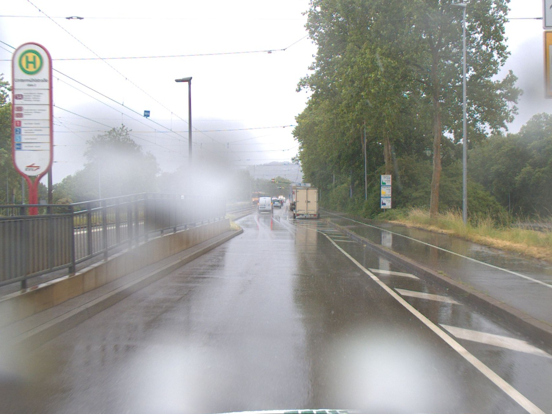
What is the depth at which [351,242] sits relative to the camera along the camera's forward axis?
39369 mm

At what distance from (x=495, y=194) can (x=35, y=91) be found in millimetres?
42397

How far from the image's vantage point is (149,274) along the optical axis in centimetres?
1043

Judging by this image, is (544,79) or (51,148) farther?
(544,79)

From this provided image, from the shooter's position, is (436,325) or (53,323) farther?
(436,325)

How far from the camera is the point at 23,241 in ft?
21.9

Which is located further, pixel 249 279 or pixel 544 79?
pixel 544 79

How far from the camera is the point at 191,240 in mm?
16476

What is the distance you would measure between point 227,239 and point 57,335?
47.9 ft

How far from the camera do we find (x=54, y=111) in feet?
25.8

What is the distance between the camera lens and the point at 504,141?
14261 mm

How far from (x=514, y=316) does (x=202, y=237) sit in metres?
12.1

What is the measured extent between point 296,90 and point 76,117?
46.3m

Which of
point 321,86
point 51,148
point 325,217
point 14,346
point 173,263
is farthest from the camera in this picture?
point 321,86

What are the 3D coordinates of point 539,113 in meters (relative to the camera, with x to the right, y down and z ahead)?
(6.71, -2.27, 13.95)

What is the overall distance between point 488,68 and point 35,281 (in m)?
11.9

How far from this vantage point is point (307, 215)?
158 ft

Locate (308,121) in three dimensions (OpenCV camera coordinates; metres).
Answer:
(4.36, -11.00, 74.96)

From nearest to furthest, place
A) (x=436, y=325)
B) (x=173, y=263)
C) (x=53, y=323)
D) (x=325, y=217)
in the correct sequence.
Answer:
(x=53, y=323) → (x=436, y=325) → (x=173, y=263) → (x=325, y=217)

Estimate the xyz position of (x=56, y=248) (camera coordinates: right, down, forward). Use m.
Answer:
(-2.97, 0.54, 7.70)

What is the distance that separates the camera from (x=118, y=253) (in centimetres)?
1021

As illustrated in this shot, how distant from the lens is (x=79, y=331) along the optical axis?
6572 millimetres

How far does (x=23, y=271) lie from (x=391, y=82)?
2078 centimetres
